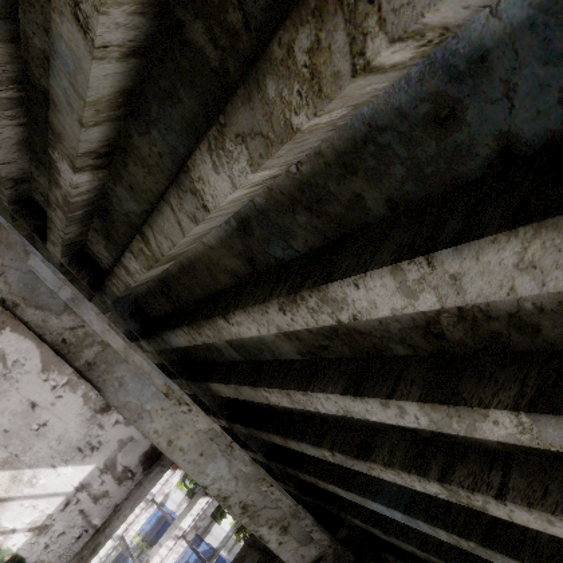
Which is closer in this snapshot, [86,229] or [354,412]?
[354,412]

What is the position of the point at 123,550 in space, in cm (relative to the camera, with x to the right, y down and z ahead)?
(-803, 1371, 2058)

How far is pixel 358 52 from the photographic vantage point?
75cm

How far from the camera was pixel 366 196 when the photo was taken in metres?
1.18

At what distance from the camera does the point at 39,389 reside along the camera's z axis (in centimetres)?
275

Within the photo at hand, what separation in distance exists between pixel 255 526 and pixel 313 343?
7.41 ft

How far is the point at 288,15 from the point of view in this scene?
2.64 feet

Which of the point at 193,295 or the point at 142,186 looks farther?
the point at 193,295

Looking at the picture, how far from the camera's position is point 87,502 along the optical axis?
8.02 metres

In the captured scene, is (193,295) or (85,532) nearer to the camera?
(193,295)

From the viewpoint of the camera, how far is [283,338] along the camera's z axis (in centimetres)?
216

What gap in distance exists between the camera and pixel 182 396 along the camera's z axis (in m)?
3.14

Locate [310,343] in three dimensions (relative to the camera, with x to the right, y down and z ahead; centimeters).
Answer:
(13, 30, 201)

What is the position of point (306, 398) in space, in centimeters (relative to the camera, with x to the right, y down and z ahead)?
(12, 58, 207)

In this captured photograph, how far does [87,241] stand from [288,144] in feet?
8.65

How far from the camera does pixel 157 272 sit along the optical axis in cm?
255

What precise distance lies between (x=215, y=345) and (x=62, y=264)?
1.63 meters

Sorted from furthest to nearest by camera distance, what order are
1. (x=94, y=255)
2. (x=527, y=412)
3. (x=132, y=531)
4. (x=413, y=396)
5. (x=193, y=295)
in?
(x=132, y=531)
(x=94, y=255)
(x=193, y=295)
(x=413, y=396)
(x=527, y=412)

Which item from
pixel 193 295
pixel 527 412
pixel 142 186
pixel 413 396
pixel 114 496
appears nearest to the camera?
pixel 527 412

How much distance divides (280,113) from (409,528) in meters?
2.95

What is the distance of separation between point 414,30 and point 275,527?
145 inches

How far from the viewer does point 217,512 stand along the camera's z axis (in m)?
40.3

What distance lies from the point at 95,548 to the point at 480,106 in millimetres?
9115
